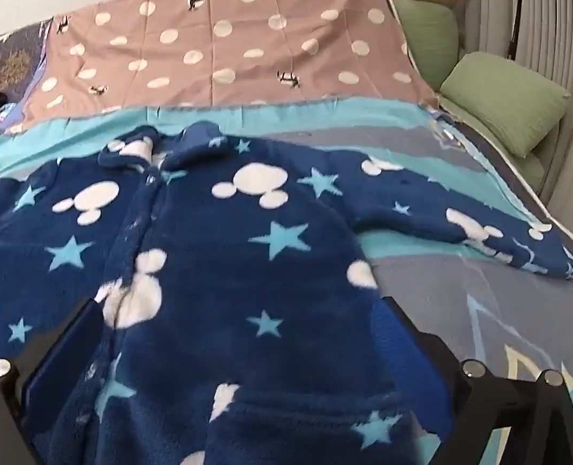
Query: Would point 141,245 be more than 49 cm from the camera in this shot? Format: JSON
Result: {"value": false}
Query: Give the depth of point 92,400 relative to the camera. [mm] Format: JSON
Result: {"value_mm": 160}
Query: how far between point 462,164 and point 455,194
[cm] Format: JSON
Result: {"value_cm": 18.6}
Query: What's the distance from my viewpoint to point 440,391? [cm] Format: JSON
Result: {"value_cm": 7.1}
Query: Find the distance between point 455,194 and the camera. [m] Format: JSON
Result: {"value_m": 0.412}
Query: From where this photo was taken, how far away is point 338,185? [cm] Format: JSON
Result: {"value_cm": 37.7}
